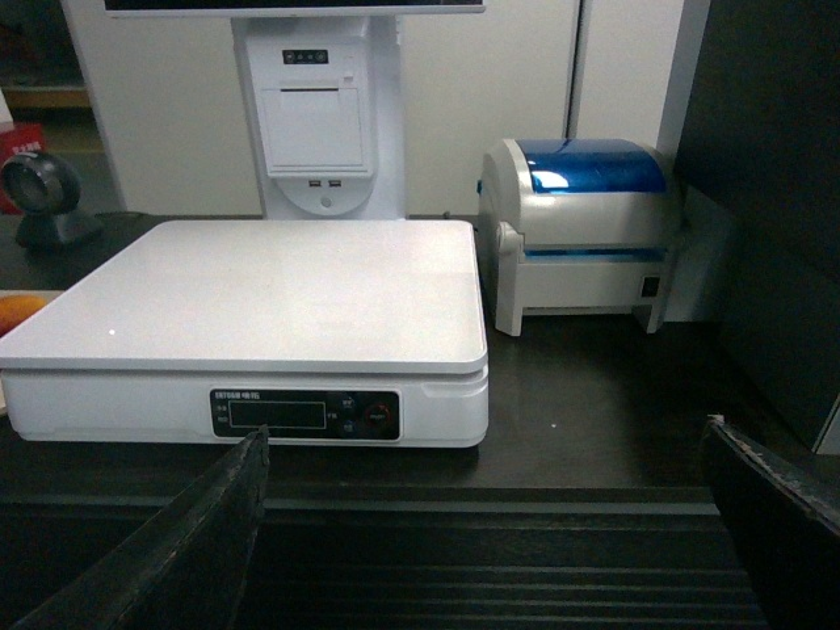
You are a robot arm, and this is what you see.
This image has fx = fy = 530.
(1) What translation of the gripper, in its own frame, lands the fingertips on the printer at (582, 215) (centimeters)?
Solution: right by 12.3 centimeters, down by 8.5 centimeters and forward by 39.3 centimeters
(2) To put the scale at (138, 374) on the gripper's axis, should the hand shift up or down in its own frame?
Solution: down
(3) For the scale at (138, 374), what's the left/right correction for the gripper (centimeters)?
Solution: left by 21.2 centimeters
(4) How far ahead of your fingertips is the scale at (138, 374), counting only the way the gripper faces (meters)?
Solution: 0.218 meters
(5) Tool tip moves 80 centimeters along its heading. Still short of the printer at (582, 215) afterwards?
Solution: no
